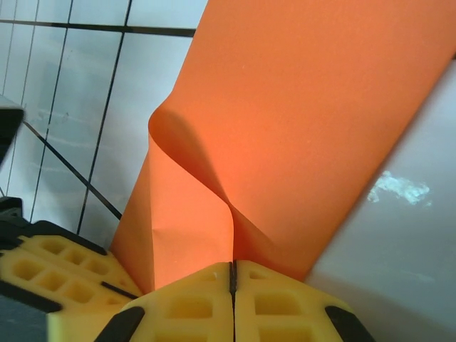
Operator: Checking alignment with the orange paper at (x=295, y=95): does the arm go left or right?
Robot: right
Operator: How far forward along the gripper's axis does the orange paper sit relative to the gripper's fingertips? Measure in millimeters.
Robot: 21mm
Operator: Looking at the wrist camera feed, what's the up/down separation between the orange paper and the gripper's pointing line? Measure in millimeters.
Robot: 55mm up
